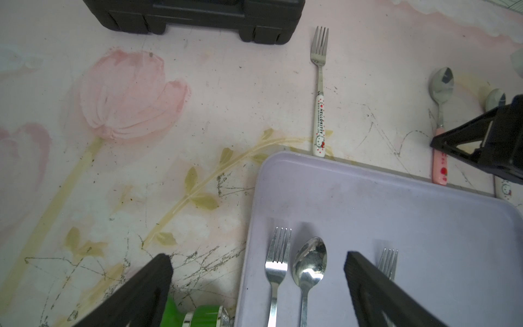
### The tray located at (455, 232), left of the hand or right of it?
Right

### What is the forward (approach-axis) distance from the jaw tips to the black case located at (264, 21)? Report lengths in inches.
About 7.8 in

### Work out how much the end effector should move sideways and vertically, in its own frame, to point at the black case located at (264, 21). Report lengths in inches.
Right: 0.3 in and up: 5.0 in

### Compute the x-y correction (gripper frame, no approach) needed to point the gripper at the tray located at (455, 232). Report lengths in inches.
Right: 10.2 in and down: 4.0 in

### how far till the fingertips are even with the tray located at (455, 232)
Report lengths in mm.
About 113 mm

